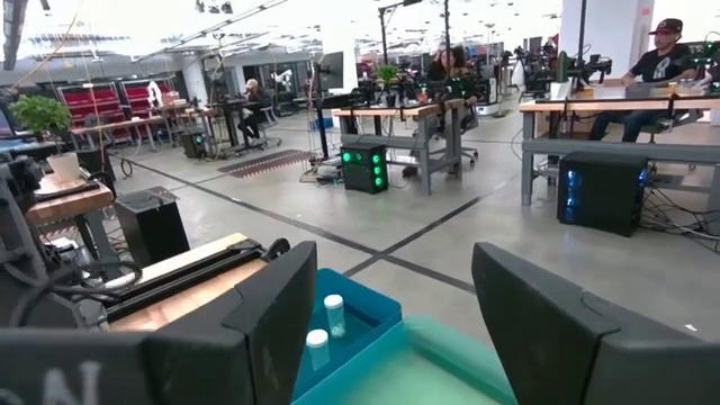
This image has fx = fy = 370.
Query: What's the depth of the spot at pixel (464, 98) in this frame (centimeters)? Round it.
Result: 413 centimeters.
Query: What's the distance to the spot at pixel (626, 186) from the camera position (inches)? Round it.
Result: 97 inches.
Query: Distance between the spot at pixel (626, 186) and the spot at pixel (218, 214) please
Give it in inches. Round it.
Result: 149 inches.
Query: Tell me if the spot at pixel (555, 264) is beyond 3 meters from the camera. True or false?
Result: False.
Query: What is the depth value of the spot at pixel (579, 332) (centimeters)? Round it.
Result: 6 centimeters.
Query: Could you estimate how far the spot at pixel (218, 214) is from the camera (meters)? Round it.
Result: 4.07 meters.
